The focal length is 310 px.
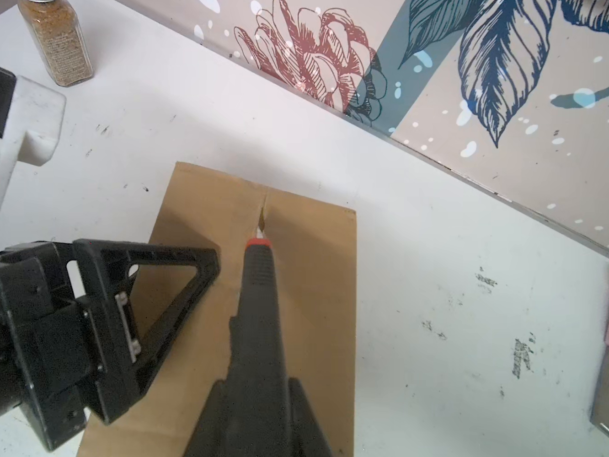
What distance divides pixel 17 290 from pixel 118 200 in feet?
0.898

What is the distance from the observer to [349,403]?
0.587ft

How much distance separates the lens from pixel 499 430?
38.2 cm

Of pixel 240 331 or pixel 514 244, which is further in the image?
pixel 514 244

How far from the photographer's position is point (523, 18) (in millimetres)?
394

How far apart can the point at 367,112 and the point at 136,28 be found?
0.394 metres

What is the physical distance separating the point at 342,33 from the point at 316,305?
408 millimetres

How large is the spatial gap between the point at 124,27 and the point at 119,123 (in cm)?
18.3

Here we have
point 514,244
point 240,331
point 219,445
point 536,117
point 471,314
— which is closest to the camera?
point 219,445

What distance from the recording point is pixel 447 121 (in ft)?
1.673

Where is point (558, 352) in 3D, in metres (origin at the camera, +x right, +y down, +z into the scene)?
(0.318, 0.147, 0.453)

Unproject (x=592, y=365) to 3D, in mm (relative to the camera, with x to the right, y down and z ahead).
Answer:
(362, 163, 463)

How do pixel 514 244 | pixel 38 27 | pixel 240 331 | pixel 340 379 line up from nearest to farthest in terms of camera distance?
pixel 240 331, pixel 340 379, pixel 38 27, pixel 514 244

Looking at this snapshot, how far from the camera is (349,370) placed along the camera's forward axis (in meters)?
0.186

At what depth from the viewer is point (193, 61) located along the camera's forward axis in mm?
453

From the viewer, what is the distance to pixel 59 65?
0.336 meters

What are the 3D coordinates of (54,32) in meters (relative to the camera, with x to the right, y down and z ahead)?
(-0.288, -0.212, 0.307)

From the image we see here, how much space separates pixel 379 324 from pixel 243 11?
46.5cm

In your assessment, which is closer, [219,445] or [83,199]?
[219,445]

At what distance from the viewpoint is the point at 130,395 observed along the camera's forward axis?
116 mm

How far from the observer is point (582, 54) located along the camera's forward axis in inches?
16.04

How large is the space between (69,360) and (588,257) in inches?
26.78
